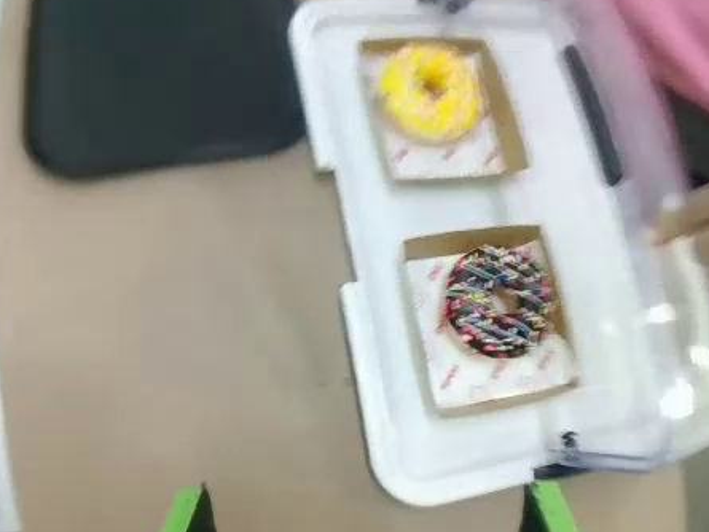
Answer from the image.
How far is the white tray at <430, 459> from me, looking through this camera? 40.7 centimetres
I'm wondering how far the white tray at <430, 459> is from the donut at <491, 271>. 14.4 centimetres
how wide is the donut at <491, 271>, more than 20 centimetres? No
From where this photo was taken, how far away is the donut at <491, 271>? 41.5 centimetres
